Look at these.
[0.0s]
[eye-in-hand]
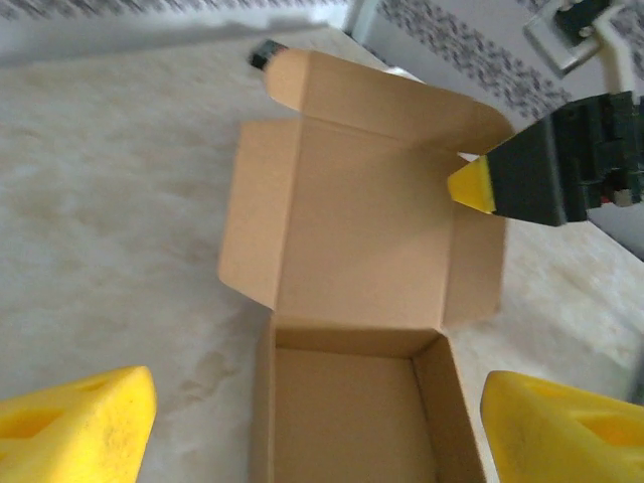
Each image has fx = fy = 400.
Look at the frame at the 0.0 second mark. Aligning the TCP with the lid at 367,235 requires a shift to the right.
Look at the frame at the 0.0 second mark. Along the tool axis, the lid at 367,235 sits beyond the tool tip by 8.7 inches.
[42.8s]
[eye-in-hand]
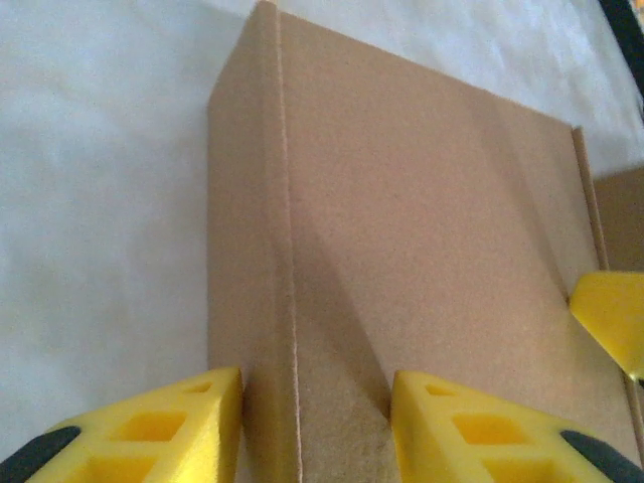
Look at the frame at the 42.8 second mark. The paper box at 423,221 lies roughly 2.1 inches from the fingertips.
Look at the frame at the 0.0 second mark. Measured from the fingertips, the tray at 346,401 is 9.6 inches away.
